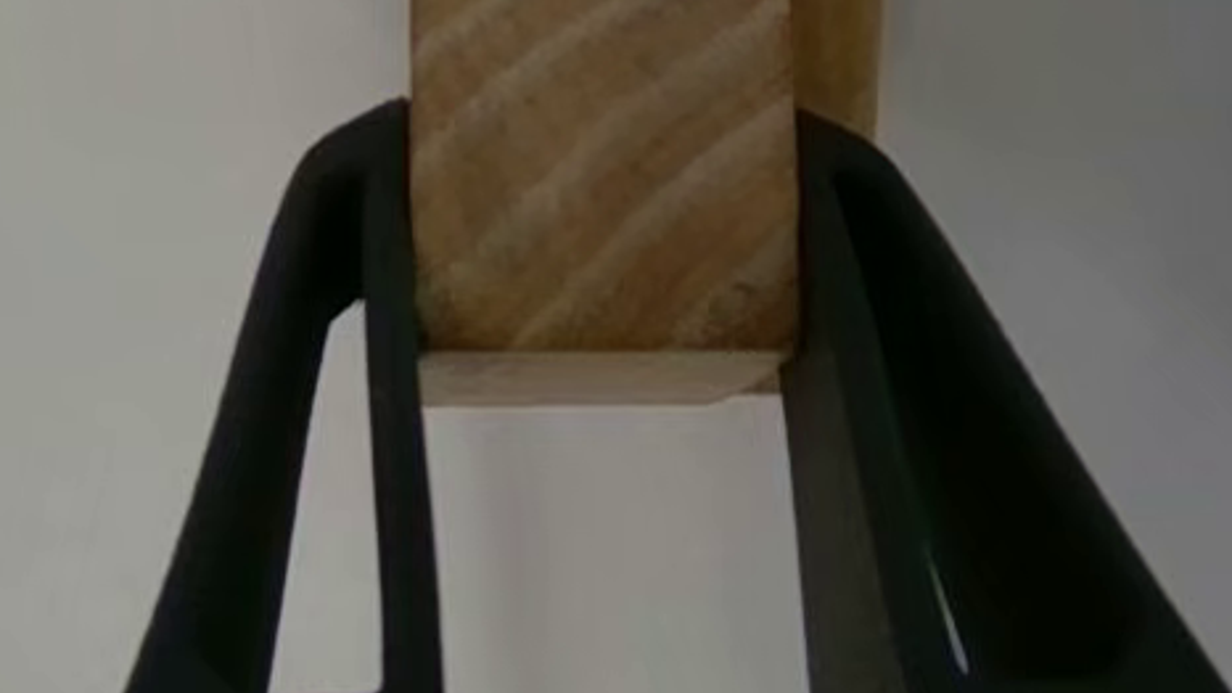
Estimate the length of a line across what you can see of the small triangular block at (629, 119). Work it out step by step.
Actual size: about 2.4 cm
Opposite edges: (411, 119), (794, 119)
Size in the image = 794 - 411 = 383 px
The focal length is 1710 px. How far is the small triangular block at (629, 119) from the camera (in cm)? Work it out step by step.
Distance from the camera = focal length * actual size / size in the image = 1710 * 2.4 / 383 = 10.7 cm
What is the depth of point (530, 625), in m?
0.212
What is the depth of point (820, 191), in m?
0.109
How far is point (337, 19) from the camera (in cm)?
17.7
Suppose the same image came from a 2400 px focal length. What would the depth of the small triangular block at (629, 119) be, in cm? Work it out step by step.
Distance from the camera = focal length * actual size / size in the image = 2400 * 2.4 / 383 = 15.0 cm
